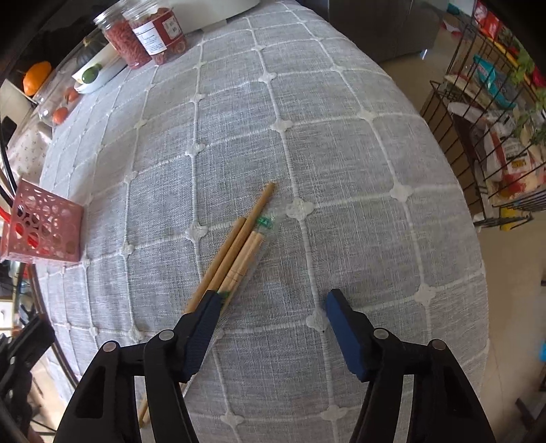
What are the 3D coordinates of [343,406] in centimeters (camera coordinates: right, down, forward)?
(4.5, 10.9, 10.0)

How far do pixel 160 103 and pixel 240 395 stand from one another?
28.0cm

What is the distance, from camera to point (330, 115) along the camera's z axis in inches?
5.48

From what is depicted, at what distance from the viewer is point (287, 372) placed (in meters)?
0.112

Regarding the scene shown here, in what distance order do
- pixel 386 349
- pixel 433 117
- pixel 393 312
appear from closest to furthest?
pixel 386 349 → pixel 393 312 → pixel 433 117

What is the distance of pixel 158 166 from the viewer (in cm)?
15.3

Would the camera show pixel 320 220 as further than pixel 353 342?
Yes

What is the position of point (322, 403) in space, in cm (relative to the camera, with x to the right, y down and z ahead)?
(3.1, 10.6, 10.3)

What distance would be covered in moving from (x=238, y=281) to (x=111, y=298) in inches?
4.90

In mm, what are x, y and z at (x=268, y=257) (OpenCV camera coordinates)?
(-4, 11, 128)

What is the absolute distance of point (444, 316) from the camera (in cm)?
10.0

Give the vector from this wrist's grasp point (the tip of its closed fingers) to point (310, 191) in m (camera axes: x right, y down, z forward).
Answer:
(0.022, -0.067, 0.002)

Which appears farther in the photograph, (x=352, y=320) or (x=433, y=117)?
(x=433, y=117)

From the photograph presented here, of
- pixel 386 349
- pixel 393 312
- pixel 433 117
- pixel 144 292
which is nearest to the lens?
pixel 386 349

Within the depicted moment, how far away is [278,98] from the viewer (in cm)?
14.8

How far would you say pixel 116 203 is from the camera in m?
0.154

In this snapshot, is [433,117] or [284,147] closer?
[284,147]

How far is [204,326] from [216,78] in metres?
0.222

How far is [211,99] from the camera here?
15.8 centimetres

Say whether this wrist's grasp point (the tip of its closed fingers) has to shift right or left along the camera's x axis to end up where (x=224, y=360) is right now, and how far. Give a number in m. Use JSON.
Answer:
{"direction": "left", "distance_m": 0.034}

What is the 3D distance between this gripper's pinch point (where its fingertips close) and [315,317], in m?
0.028

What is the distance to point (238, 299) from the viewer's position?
4.94 inches

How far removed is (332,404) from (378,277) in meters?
0.089

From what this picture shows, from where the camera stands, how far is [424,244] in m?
0.113

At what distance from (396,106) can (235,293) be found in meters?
0.199

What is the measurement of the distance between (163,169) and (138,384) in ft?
0.627

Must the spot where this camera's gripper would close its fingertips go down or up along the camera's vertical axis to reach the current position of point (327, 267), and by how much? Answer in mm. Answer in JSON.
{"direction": "up", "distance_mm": 20}
